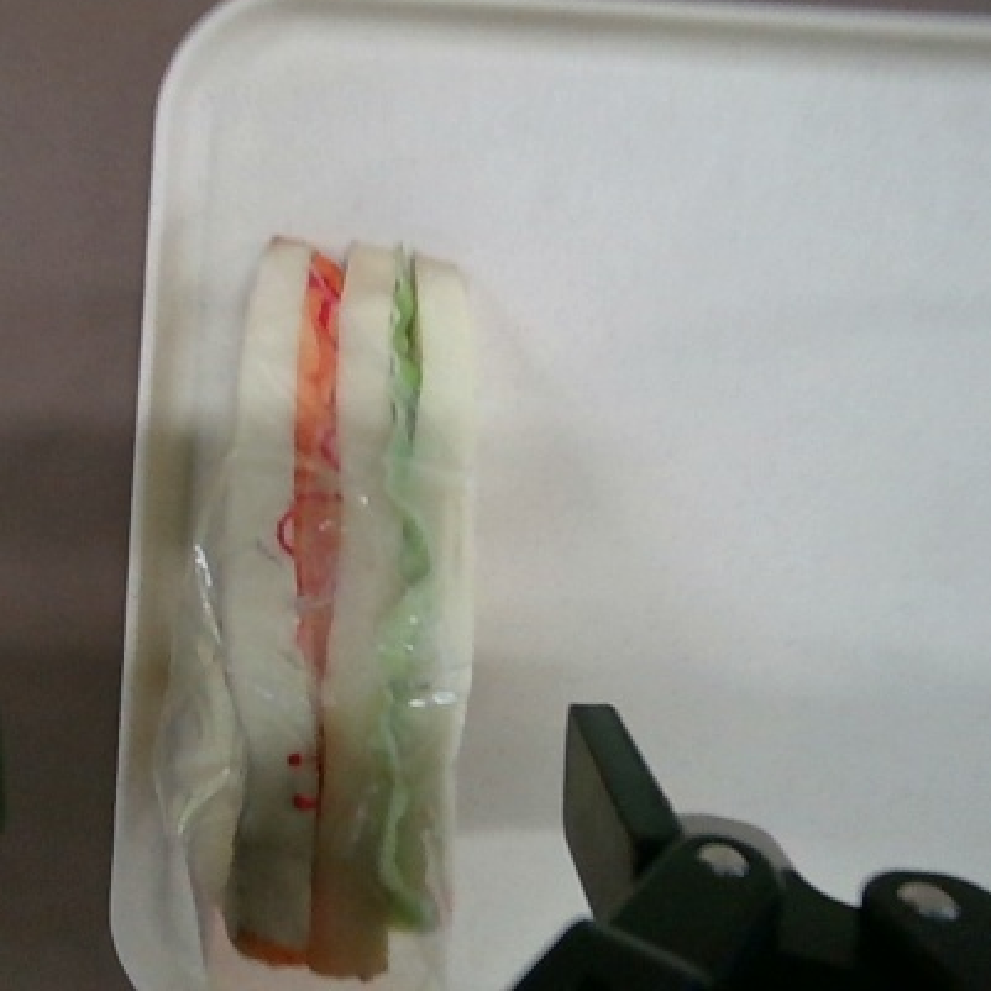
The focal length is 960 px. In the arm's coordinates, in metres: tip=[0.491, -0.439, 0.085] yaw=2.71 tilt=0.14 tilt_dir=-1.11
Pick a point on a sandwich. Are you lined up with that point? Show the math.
Sandwich: pixel (332, 596)
Going straight down, the gripper lands at: (308, 680)
Gap right in the picture ≈ 0.004 m
Gap up in the picture ≈ 0.014 m
Picture right, in the arm's axes = (cos(yaw), sin(yaw)) = (cos(2.71), sin(2.71)) = (-0.908, 0.418)
Picture up, in the arm's axes = (-sin(yaw), cos(yaw)) = (-0.418, -0.908)
Move = gap right * picture right + gap up * picture up = 0.004 * (-0.908, 0.418) + 0.014 * (-0.418, -0.908) = (-0.009, -0.011) m
Goal = tip + move = (0.491, -0.439) + (-0.009, -0.011) = (0.482, -0.450) m
Length of the move = sqrt((-0.009)^2 + (-0.011)^2) = 0.014 m
Lined up (within 0.02 m)? 0.014 < 0.02, so yes
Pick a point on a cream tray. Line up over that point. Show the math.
Cream tray: pixel (801, 300)
Going straight down, the gripper lands at: (308, 680)
Gap right in the picture ≈ 0.108 m
Gap up in the picture ≈ 0.072 m
Picture right, in the arm's axes = (cos(yaw), sin(yaw)) = (cos(2.71), sin(2.71)) = (-0.908, 0.418)
Picture up, in the arm's axes = (-sin(yaw), cos(yaw)) = (-0.418, -0.908)
Move = gap right * picture right + gap up * picture up = 0.108 * (-0.908, 0.418) + 0.072 * (-0.418, -0.908) = (-0.128, -0.020) m
Goal = tip + move = (0.491, -0.439) + (-0.128, -0.020) = (0.363, -0.459) m
Length of the move = sqrt((-0.128)^2 + (-0.020)^2) = 0.130 m
Lined up before the move (within 0.02 m)? 0.130 >= 0.02, so no
